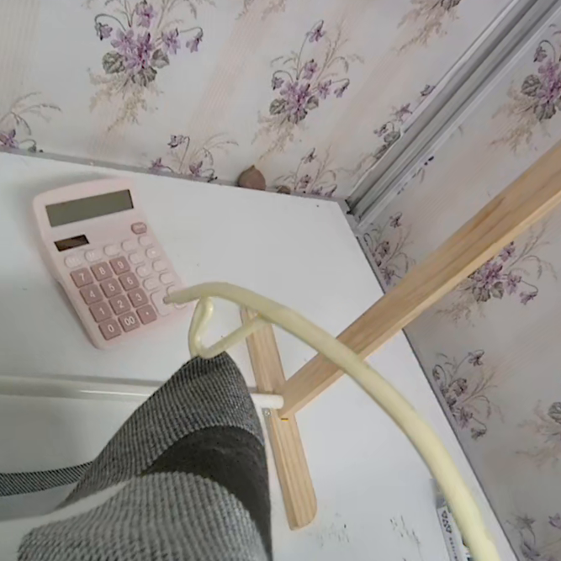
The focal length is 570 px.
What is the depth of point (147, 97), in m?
0.627
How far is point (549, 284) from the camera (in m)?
0.716
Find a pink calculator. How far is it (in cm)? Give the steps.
Pixel: (106, 254)
Endpoints: (71, 185), (144, 332)
Size in the image = √((144 - 71)² + (332 - 185)²) = 164 px
True size ≈ 14.7 cm
Depth = focal length × true size / size in the image = 570 × 14.7 / 164 = 51.1 cm
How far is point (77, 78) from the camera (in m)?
0.579
